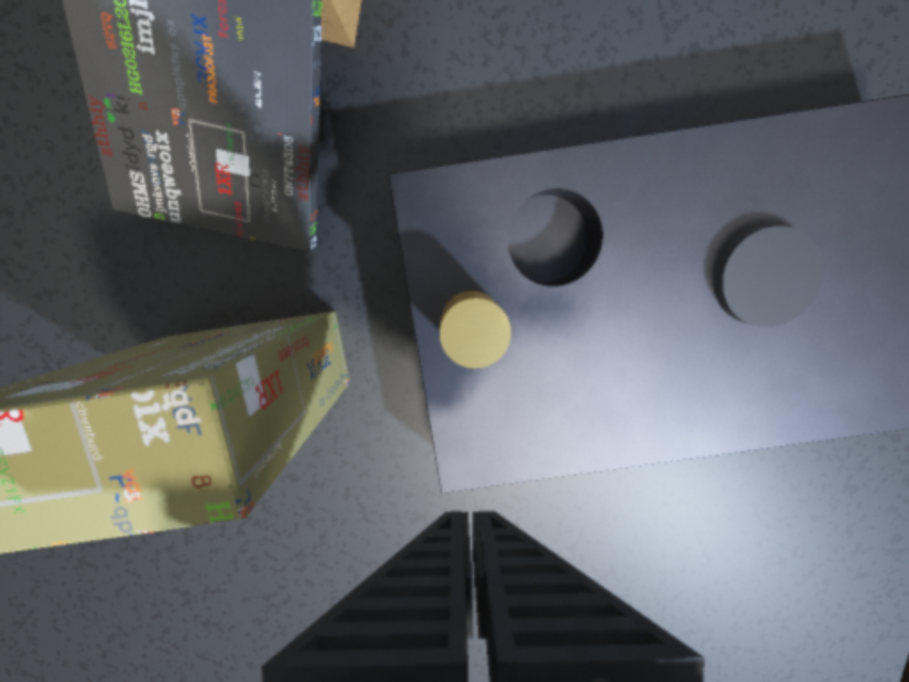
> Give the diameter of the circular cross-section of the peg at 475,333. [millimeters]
~23 mm
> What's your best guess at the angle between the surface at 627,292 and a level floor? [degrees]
~0 deg
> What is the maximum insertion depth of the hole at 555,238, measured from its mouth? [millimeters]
~20 mm
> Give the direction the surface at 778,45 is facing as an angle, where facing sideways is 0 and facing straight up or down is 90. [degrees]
~90 deg
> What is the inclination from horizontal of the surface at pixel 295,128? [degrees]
~24 deg
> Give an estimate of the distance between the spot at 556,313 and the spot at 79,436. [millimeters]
~145 mm
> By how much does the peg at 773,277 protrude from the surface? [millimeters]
~7 mm
